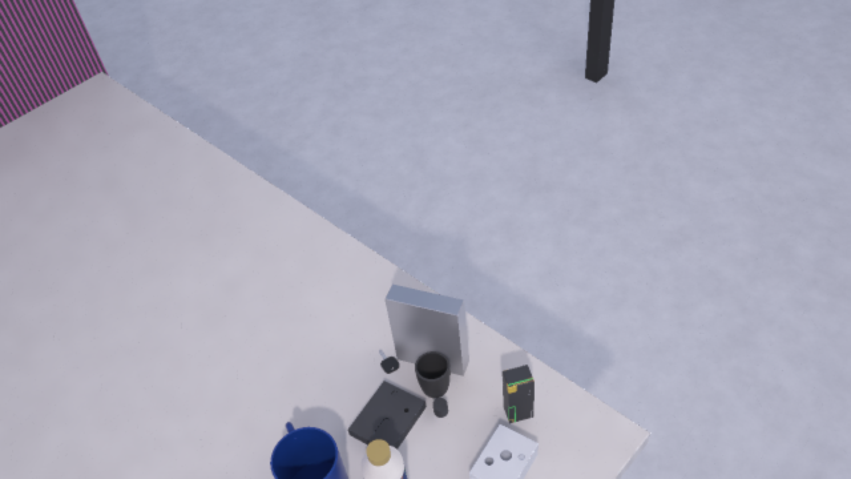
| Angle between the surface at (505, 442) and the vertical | 90° |
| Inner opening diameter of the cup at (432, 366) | 45 millimetres |
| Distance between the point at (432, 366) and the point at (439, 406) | 67 millimetres |
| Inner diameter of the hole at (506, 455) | 16 millimetres |
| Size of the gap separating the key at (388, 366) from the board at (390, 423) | 22 millimetres |
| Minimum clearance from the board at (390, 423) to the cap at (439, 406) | 12 millimetres |
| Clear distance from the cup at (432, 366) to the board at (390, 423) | 12 millimetres |
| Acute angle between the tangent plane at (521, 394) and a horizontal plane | 90° |
